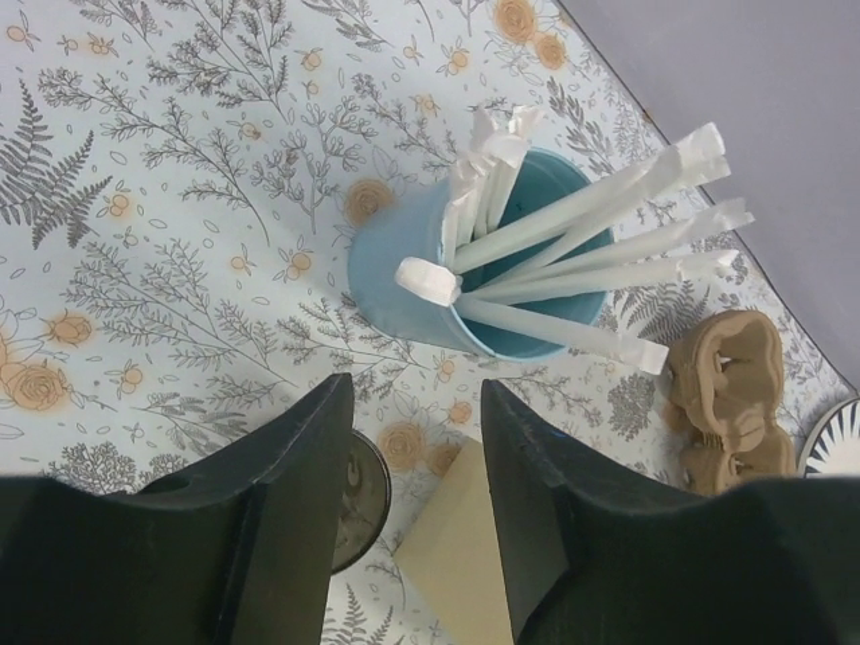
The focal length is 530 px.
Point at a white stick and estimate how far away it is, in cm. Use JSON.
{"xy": [685, 268], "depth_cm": 24.4}
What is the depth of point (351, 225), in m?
0.383
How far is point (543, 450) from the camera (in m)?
0.091
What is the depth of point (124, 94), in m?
0.325
